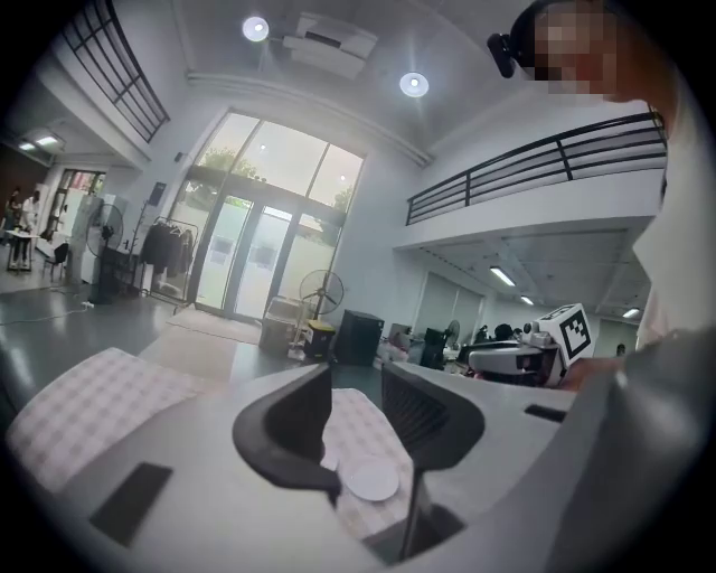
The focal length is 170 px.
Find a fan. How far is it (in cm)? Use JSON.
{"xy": [321, 287], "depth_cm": 293.0}
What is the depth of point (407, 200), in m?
3.774
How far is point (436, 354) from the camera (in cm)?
354.9
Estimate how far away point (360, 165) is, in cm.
357.9
